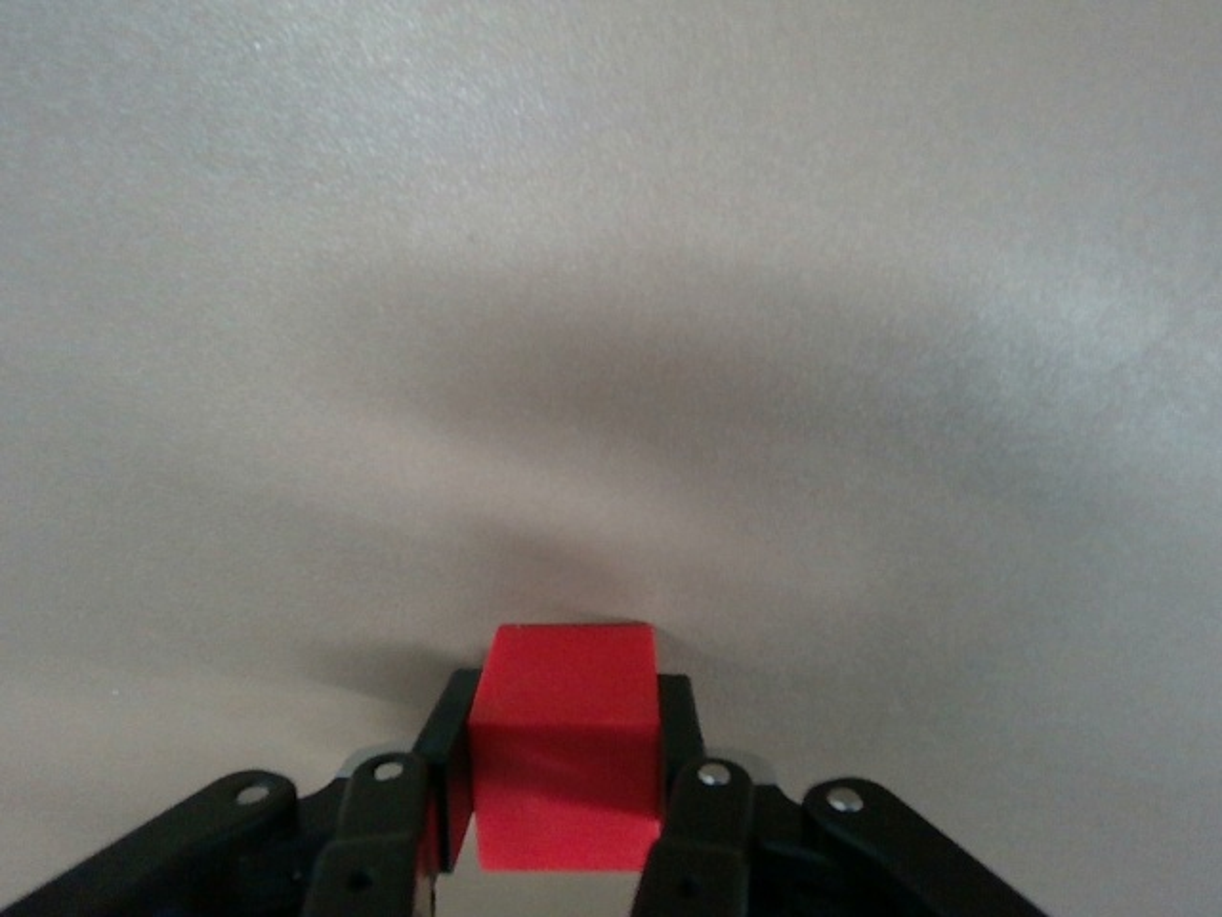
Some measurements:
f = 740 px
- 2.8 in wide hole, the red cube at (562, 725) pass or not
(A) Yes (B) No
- (A) Yes
